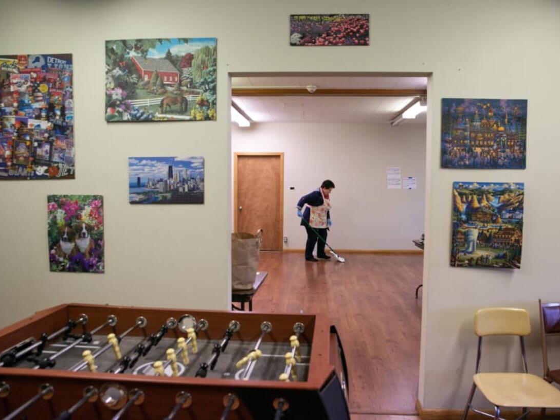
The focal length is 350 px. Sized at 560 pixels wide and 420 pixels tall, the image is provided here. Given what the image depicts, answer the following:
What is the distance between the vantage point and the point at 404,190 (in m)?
7.16

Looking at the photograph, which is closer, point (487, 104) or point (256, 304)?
point (487, 104)

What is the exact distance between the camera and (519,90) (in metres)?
2.06

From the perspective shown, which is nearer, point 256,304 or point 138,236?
point 138,236

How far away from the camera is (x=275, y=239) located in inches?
294

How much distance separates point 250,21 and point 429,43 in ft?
3.64

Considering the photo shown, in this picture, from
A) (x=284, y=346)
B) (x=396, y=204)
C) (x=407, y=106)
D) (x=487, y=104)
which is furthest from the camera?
(x=396, y=204)

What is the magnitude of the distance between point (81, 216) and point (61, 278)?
1.43 ft

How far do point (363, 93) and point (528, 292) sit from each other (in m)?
3.46

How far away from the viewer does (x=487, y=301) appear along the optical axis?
213 cm

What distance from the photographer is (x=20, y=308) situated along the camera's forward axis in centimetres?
236

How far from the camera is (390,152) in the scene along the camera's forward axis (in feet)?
23.3

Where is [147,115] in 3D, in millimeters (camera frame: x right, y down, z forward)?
(-828, -591, 2212)

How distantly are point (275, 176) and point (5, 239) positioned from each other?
5350mm

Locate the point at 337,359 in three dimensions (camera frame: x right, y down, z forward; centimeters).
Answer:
(23, 61, 140)

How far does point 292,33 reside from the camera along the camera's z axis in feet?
6.99

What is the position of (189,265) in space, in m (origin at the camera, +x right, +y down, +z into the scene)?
(-0.58, 0.35, 2.24)

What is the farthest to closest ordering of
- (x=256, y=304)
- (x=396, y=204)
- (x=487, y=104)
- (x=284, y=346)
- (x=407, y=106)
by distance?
1. (x=396, y=204)
2. (x=407, y=106)
3. (x=256, y=304)
4. (x=487, y=104)
5. (x=284, y=346)

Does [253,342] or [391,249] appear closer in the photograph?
[253,342]

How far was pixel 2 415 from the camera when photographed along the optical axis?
3.51 feet

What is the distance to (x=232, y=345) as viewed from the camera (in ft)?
4.72

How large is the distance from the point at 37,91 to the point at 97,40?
0.51m

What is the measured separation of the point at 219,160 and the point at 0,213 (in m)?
1.48
